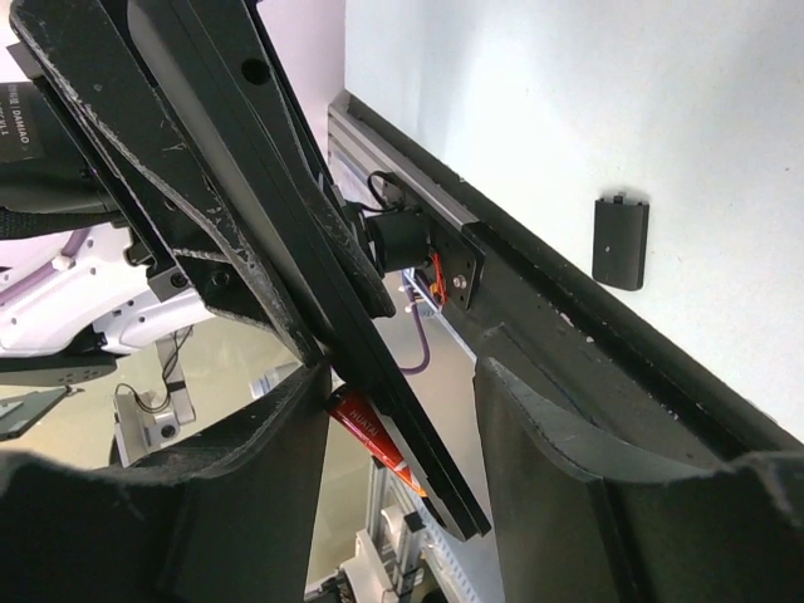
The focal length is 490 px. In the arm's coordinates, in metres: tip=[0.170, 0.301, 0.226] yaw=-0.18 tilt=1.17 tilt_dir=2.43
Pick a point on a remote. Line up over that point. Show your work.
Remote: pixel (300, 264)
Where the gripper would land: (794, 261)
Offset right in the image ~ 0.014 m (measured in the arm's xy plane; from this camera angle, the point appears left of the landing spot)
Offset up in the image ~ 0.040 m
Image right, in the arm's axes = (cos(yaw), sin(yaw)) = (cos(-0.18), sin(-0.18)) = (0.984, -0.179)
Image up, in the arm's axes = (-sin(yaw), cos(yaw)) = (0.179, 0.984)
Move = offset right * image right + offset up * image up = 0.014 * (0.984, -0.179) + 0.040 * (0.179, 0.984) = (0.021, 0.037) m
New position = tip + move = (0.170, 0.301) + (0.021, 0.037) = (0.191, 0.338) m
Distance to move = sqrt(0.021**2 + 0.037**2) = 0.043 m
Lined up before moving (within 0.02 m)? 0.043 >= 0.02, so no
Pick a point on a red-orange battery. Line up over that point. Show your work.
Red-orange battery: pixel (372, 435)
Where the gripper would land: (794, 261)
Offset right in the image ~ 0.014 m (measured in the arm's xy plane; from this camera angle, the point appears left of the landing spot)
Offset up in the image ~ -0.013 m
Image right, in the arm's axes = (cos(yaw), sin(yaw)) = (cos(-0.18), sin(-0.18)) = (0.984, -0.179)
Image up, in the arm's axes = (-sin(yaw), cos(yaw)) = (0.179, 0.984)
Move = offset right * image right + offset up * image up = 0.014 * (0.984, -0.179) + (-0.013) * (0.179, 0.984) = (0.011, -0.015) m
New position = tip + move = (0.170, 0.301) + (0.011, -0.015) = (0.181, 0.286) m
Distance to move = sqrt(0.011**2 + (-0.015)**2) = 0.019 m
Lined up before moving (within 0.02 m)? 0.019 < 0.02, so yes
